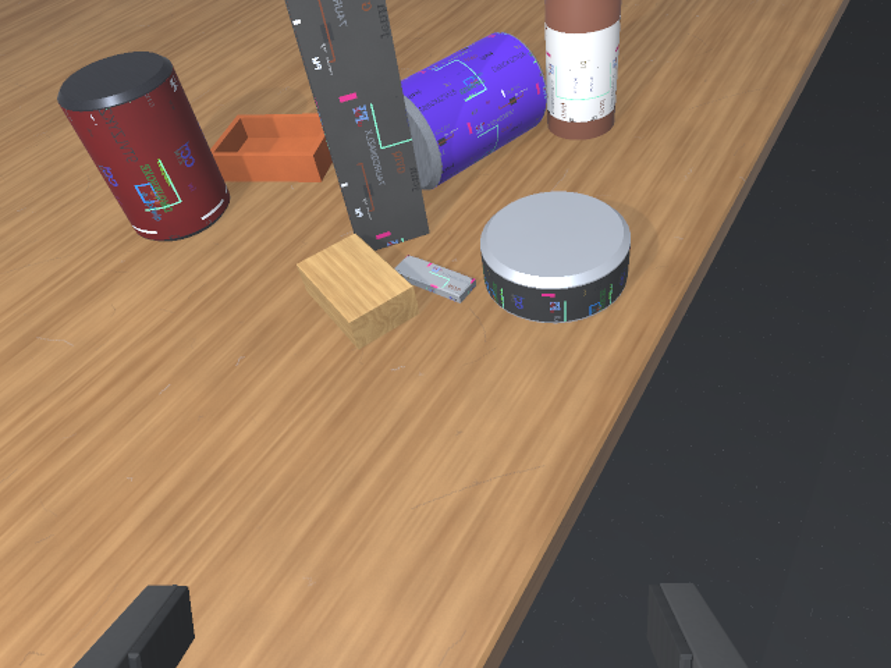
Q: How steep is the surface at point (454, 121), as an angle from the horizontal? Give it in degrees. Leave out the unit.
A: 62
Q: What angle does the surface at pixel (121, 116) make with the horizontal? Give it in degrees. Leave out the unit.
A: 90
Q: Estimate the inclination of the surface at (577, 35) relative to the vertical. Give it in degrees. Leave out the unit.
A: 1
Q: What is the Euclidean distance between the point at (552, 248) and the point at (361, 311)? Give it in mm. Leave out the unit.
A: 111
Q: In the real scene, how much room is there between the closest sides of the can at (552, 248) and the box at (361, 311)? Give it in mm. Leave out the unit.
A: 42
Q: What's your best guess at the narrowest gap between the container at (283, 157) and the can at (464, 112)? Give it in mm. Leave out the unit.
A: 48
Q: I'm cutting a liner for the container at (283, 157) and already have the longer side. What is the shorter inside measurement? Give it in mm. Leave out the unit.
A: 51
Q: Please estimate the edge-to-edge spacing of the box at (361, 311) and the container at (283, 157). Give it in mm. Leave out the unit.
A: 108
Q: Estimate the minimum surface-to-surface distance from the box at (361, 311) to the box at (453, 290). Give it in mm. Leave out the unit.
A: 6
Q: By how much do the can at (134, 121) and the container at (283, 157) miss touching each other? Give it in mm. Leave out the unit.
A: 6
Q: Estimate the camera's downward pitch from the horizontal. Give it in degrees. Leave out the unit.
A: 46
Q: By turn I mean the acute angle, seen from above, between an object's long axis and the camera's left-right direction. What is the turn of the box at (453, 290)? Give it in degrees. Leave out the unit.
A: 35
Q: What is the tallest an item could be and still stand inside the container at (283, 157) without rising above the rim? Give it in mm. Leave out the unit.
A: 18
